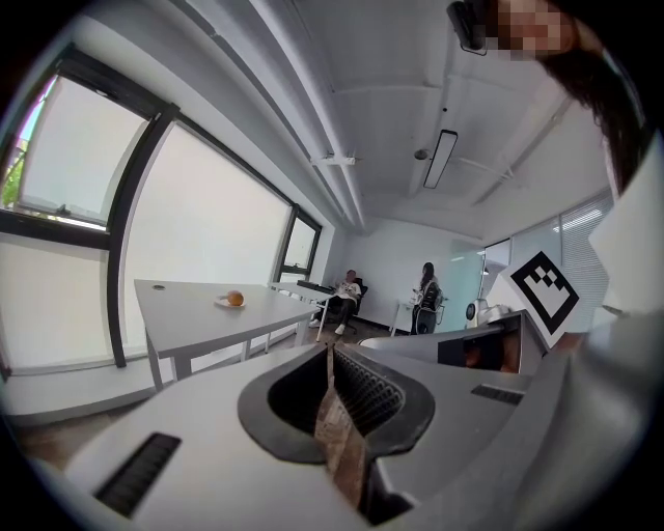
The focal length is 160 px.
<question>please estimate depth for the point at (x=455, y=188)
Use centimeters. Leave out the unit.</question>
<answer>219.6</answer>
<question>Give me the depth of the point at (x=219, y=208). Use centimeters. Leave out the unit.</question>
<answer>100.8</answer>
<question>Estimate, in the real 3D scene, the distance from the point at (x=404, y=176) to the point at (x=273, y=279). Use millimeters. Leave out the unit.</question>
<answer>2192</answer>
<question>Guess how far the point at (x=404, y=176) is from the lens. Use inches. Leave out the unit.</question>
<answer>73.5</answer>
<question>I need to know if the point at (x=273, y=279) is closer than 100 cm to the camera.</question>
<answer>no</answer>
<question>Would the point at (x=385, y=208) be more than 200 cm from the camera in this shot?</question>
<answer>yes</answer>
